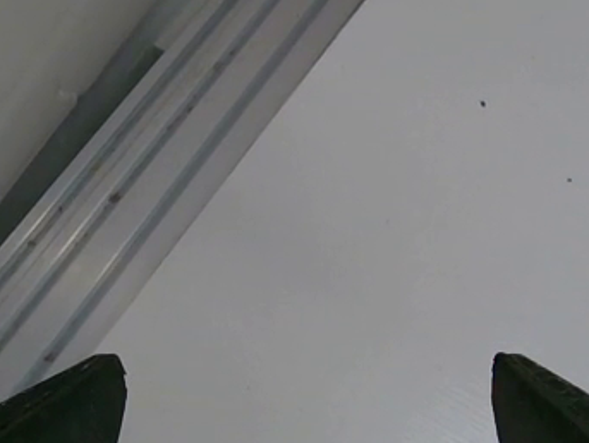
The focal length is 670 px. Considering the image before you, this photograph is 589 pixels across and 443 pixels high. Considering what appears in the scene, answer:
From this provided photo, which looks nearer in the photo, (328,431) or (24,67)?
(328,431)

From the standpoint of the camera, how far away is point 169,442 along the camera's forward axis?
0.372 meters

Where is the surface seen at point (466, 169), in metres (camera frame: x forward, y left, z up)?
(0.456, -0.117, 0.035)

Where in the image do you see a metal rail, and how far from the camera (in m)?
(119, 200), 0.454 m

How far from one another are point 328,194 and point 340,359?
0.359 feet

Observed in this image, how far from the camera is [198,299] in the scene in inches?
16.04

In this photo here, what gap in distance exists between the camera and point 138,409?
1.241ft

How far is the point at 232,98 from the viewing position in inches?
18.96

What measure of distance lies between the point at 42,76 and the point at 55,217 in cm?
9.2

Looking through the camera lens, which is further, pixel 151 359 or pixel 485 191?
pixel 485 191

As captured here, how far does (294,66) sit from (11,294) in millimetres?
245

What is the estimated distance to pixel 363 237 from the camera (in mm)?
431

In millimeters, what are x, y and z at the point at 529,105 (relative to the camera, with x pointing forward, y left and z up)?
(481, -168, 82)

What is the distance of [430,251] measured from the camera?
430mm

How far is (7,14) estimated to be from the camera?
40.0cm

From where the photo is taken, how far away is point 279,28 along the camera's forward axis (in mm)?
508

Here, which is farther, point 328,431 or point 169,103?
point 169,103

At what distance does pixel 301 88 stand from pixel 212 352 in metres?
0.194
